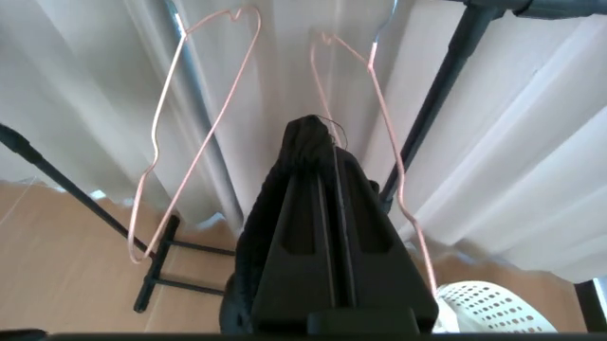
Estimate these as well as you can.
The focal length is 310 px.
The surface at 86,209 — depth, in inches?
Answer: 57.0 in.
In this picture, how far from the camera is the surface at 546,263, in inches?
Answer: 45.5 in.
Estimate how far from the lens the surface at 27,248 is. (in inches)
Answer: 52.6 in.
Along the viewing direction, how far away is the surface at 491,67, in inches?
Answer: 20.2 in.
